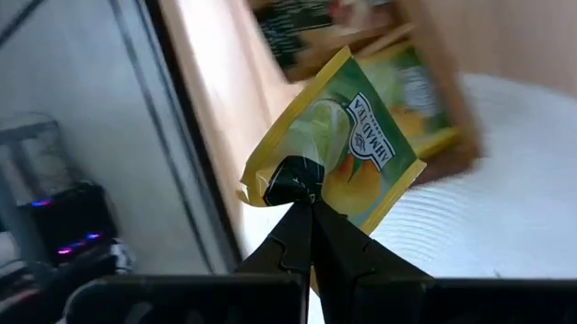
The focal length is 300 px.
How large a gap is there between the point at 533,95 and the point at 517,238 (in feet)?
0.320

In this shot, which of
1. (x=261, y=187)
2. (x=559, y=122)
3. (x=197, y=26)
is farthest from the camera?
(x=197, y=26)

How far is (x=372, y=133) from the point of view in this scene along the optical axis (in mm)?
116

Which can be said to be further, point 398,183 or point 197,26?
point 197,26

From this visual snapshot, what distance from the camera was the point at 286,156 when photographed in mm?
105

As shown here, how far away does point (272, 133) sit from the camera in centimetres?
10.6

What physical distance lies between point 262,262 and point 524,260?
22.7 centimetres

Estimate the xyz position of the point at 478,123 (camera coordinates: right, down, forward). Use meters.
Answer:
(0.124, -0.025, 0.193)

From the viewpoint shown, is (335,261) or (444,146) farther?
(444,146)

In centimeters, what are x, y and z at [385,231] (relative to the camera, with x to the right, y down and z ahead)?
(8.2, 5.9, 25.2)

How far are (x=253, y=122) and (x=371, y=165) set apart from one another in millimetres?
191

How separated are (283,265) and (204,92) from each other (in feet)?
0.921

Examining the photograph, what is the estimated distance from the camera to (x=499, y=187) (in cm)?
19.9

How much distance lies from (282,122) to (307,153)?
0.014 metres

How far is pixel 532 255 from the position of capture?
7.93 inches

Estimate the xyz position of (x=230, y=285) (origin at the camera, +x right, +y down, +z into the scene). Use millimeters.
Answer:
(-7, 14, 34)

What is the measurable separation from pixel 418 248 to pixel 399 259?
20.0 cm

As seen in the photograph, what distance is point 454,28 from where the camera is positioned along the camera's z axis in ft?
0.606

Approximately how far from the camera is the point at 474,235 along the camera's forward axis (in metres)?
0.217

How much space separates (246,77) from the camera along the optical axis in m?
0.278

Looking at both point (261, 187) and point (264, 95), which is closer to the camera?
point (261, 187)

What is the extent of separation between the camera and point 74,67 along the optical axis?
4.911 ft

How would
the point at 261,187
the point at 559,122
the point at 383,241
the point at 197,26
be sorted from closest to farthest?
the point at 261,187, the point at 559,122, the point at 383,241, the point at 197,26
